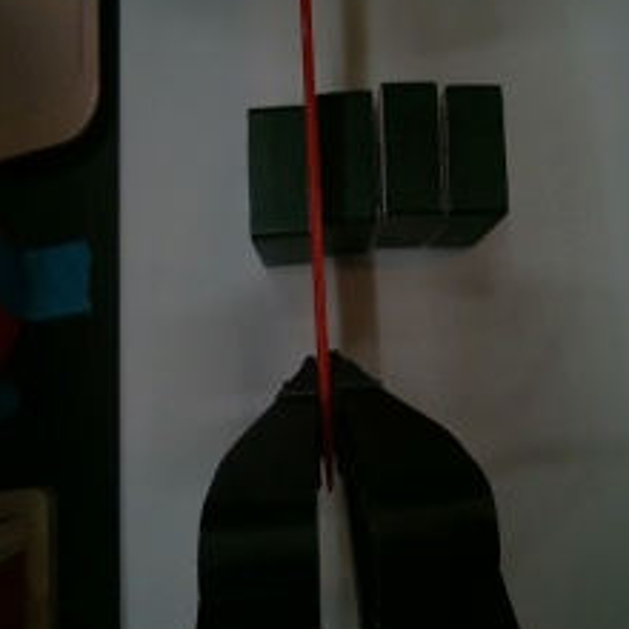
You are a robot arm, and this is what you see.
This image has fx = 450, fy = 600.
(1) Looking at this photo, what's the depth of the white board located at (x=561, y=367)?
Solution: approximately 18.1 cm
(2) Depth estimate for point (x=104, y=587), please.
Solution: approximately 17.6 cm
(3) depth of point (x=10, y=213)
Solution: approximately 19.1 cm
(4) I want to know how far point (x=621, y=127) is from the camera.
Solution: approximately 19.0 cm
(5) What's the distance from my viewpoint to point (x=373, y=4)?
Solution: approximately 19.8 cm
(6) Distance of point (x=112, y=50) from the lens?
Solution: approximately 19.8 cm
(7) Estimate the camera's range to point (x=52, y=190).
Solution: approximately 19.2 cm
